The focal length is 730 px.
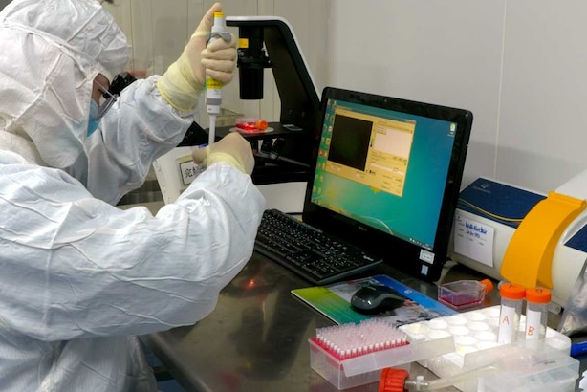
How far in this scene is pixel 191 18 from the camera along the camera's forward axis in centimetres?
246

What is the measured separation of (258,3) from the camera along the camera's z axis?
257 cm

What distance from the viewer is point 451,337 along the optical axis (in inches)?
47.1

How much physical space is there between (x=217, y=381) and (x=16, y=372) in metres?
0.31

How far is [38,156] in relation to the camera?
47.7 inches

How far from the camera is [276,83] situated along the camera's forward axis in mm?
2133

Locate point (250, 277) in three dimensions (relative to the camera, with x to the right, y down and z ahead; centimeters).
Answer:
(-9, 18, 160)

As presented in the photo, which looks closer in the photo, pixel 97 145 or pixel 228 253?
pixel 228 253

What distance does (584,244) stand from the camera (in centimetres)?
137

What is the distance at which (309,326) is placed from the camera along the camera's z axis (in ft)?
4.44

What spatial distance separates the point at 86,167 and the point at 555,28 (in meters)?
1.06

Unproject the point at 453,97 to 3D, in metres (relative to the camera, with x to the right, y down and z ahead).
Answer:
(0.40, -0.25, 1.89)

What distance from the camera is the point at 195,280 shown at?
1.06 meters

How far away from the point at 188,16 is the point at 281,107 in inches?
21.2

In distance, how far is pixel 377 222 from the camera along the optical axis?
5.41ft

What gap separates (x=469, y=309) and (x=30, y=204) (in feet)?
2.76

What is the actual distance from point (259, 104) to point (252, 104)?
24 mm

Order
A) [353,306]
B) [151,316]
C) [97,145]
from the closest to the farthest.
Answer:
1. [151,316]
2. [353,306]
3. [97,145]

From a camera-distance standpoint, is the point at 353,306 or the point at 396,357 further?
the point at 353,306

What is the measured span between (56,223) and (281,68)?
1.17 m

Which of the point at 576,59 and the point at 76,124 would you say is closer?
the point at 76,124

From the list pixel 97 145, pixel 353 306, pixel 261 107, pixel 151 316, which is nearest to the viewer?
pixel 151 316

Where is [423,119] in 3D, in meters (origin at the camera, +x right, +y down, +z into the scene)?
(0.27, -0.16, 1.54)
